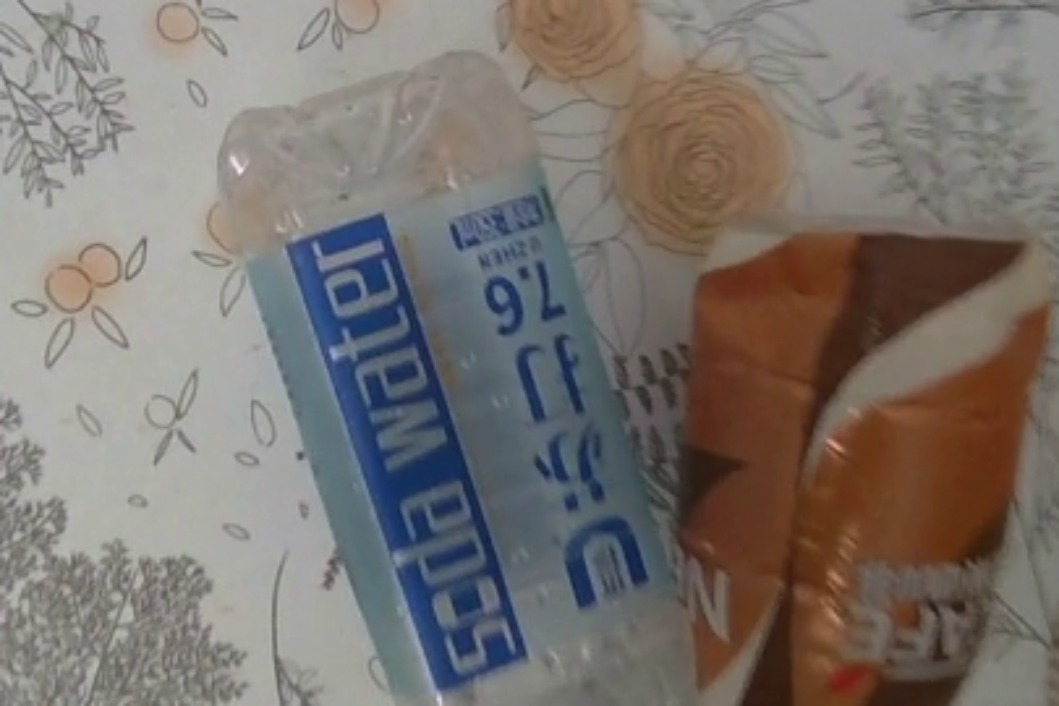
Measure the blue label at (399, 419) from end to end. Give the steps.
Physical size ≈ 7.4 cm
Edge pixels: (335, 230), (486, 673)
Size in pixels = √((486 − 335)² + (673 − 230)²) = 468 px
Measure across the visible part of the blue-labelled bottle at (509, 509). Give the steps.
Physical size ≈ 5.0 cm
Edge pixels: (346, 561), (638, 469)
Size in pixels = √((638 − 346)² + (561 − 469)²) = 306 px
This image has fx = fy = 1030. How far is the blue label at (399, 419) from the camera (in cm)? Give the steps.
Distance = focal length × physical size ÷ size in pixels = 1030 × 7.4 ÷ 468 = 16.3 cm
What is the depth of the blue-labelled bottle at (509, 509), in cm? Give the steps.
Distance = focal length × physical size ÷ size in pixels = 1030 × 5.0 ÷ 306 = 16.8 cm
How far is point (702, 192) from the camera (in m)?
0.221
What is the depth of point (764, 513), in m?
0.176
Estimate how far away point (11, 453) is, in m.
0.214
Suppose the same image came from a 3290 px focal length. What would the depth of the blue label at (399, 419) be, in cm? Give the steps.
Distance = focal length × physical size ÷ size in pixels = 3290 × 7.4 ÷ 468 = 52.0 cm
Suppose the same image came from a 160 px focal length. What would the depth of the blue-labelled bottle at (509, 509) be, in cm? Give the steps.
Distance = focal length × physical size ÷ size in pixels = 160 × 5.0 ÷ 306 = 2.6 cm
